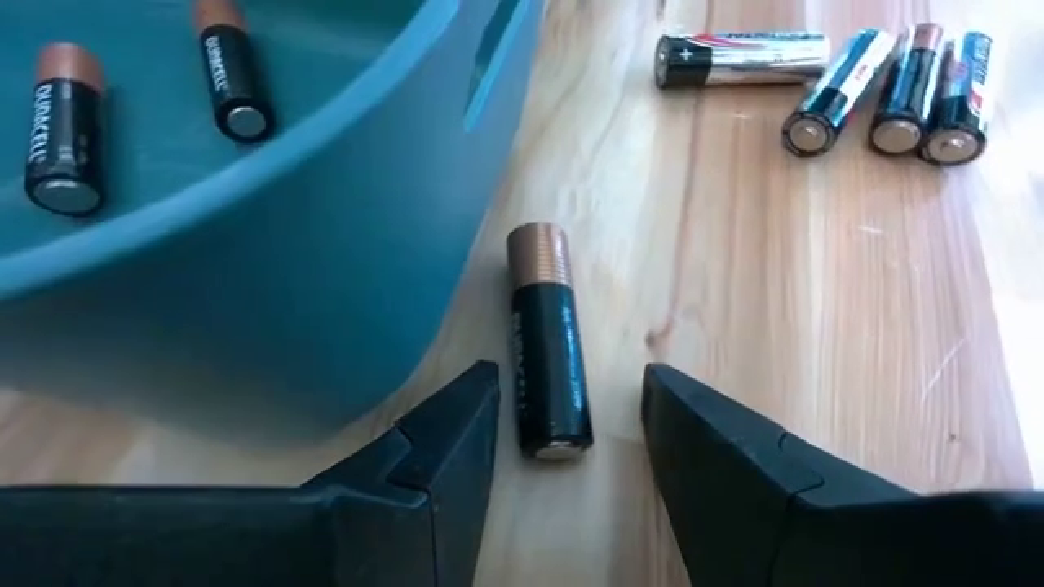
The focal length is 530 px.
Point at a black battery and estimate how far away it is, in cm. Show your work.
Position in the image: (813, 127)
Edges: (823, 79), (855, 104)
Span in pixels = √((855 − 823)² + (104 − 79)²) = 41 px
Actual span ≈ 1.1 cm
Distance = focal length × actual span ÷ span in pixels = 530 × 1.1 ÷ 41 = 14.2 cm
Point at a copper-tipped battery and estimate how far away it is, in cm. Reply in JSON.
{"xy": [557, 437], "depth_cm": 9.8}
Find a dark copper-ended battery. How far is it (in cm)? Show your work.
Position in the image: (245, 119)
Edges: (207, 75), (255, 65)
Span in pixels = √((255 − 207)² + (75 − 65)²) = 49 px
Actual span ≈ 1.2 cm
Distance = focal length × actual span ÷ span in pixels = 530 × 1.2 ÷ 49 = 13.0 cm
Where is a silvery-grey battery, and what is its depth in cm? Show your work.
Position in the image: (723, 57)
Edges: (656, 61), (829, 56)
Span in pixels = √((829 − 656)² + (61 − 56)²) = 173 px
Actual span ≈ 5.2 cm
Distance = focal length × actual span ÷ span in pixels = 530 × 5.2 ÷ 173 = 15.9 cm
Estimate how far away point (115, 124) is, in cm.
13.6
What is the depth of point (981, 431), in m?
0.110
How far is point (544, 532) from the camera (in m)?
0.096
